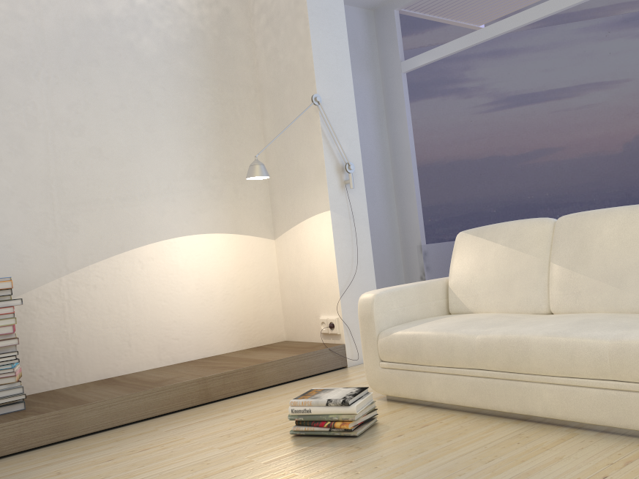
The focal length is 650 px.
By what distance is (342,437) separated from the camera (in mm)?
2789

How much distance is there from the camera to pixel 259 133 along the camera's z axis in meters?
5.03

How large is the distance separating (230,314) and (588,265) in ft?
8.52

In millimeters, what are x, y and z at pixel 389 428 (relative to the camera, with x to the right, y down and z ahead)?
(306, 829, 2852)

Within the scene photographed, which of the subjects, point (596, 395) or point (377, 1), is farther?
point (377, 1)

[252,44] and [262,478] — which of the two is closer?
[262,478]

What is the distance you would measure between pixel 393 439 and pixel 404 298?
3.28 ft

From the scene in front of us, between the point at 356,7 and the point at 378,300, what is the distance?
16.6 ft

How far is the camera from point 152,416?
3.57 meters

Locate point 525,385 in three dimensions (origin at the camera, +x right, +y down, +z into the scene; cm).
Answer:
(85, 61, 268)

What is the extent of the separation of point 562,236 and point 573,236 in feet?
0.22

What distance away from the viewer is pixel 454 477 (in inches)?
85.2

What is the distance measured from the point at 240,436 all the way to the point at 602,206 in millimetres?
8670

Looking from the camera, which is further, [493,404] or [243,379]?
[243,379]

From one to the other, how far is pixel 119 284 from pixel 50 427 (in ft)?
3.90

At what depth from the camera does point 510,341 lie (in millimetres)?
2714

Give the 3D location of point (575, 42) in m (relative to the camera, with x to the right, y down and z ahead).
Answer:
(4.05, -3.12, 10.16)

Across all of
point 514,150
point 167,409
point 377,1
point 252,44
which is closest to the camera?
point 167,409

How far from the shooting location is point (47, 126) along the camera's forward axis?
406 centimetres

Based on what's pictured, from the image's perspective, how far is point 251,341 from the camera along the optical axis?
4822 millimetres

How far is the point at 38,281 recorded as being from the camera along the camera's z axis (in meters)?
3.95

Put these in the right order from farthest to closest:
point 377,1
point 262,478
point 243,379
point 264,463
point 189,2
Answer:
point 377,1 → point 189,2 → point 243,379 → point 264,463 → point 262,478

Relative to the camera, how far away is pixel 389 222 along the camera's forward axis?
24.5ft
